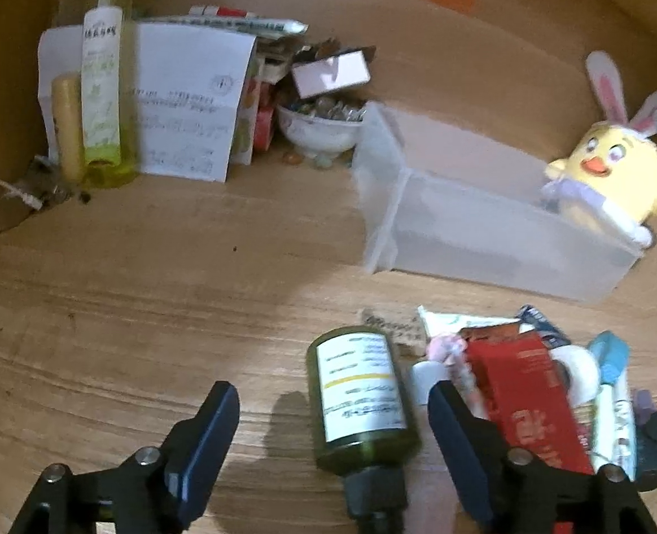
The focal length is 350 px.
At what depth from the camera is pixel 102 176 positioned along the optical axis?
0.826 ft

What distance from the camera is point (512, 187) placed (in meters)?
0.360

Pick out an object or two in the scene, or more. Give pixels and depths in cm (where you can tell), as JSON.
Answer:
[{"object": "dark green spray bottle", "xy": [363, 414], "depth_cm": 11.0}, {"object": "red packet", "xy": [538, 408], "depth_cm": 14.5}, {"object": "small bowl", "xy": [318, 126], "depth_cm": 31.5}, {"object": "yellow chick plush", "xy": [612, 171], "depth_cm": 30.9}, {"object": "clear plastic bin", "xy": [493, 216]}, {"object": "tall yellow-green spray bottle", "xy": [106, 81], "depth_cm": 20.2}]

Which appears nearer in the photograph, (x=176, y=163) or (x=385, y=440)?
(x=385, y=440)

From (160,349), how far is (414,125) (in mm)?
295

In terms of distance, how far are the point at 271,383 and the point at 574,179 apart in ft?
1.352

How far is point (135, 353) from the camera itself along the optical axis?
151mm

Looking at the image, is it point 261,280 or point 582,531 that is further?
point 261,280

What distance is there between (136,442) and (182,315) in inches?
2.98

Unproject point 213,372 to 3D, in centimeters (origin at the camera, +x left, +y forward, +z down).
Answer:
(5.6, 15.4, 4.9)

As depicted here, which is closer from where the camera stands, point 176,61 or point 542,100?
point 176,61

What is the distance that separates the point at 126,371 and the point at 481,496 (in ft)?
0.513

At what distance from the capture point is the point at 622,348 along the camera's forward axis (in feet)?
0.568

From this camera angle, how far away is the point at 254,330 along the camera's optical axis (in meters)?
0.179

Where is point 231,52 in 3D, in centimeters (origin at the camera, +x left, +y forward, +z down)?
(7.4, 22.2, -16.6)

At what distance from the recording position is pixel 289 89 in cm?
32.3

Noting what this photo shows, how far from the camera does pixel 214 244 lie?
0.226 metres

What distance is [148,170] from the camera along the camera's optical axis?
0.288 m
